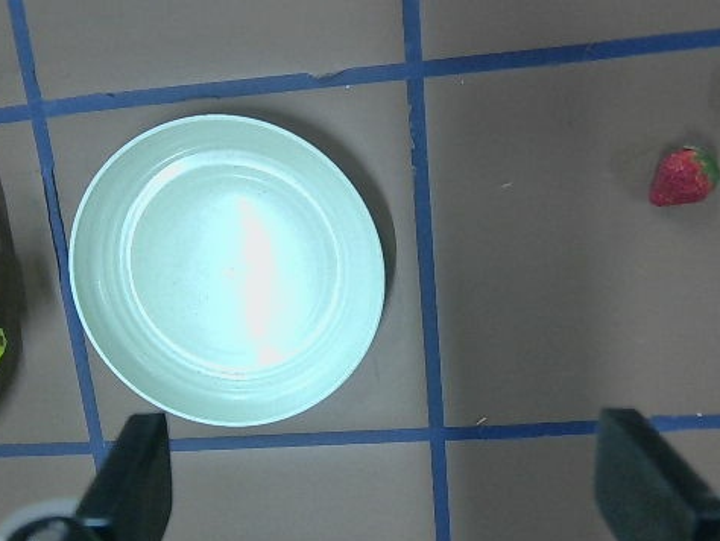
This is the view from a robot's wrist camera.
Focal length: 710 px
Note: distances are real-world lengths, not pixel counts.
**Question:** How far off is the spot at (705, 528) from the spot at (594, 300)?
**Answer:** Roughly 0.351 m

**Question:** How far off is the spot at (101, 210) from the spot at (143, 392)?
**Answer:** Roughly 0.120 m

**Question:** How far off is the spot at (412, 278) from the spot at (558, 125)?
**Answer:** Roughly 0.127 m

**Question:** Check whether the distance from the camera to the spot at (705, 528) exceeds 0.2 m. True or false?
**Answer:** False

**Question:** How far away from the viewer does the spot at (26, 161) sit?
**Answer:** Roughly 0.445 m

